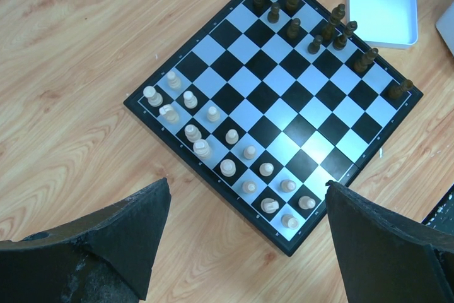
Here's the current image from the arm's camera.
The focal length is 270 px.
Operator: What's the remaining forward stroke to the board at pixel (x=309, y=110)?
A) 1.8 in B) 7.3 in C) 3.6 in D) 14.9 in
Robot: B
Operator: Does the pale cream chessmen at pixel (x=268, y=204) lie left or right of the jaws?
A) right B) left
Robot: A
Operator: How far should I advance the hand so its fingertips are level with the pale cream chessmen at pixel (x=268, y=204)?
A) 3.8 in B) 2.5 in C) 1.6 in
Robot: B
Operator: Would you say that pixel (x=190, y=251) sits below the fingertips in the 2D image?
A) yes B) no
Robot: A
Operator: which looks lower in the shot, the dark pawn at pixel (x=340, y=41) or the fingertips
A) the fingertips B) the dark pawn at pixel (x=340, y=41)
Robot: A
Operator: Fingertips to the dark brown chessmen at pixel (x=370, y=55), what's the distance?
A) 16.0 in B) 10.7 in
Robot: B
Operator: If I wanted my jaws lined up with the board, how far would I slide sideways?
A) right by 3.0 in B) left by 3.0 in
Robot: A
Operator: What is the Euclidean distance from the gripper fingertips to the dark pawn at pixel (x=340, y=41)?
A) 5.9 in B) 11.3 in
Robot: B
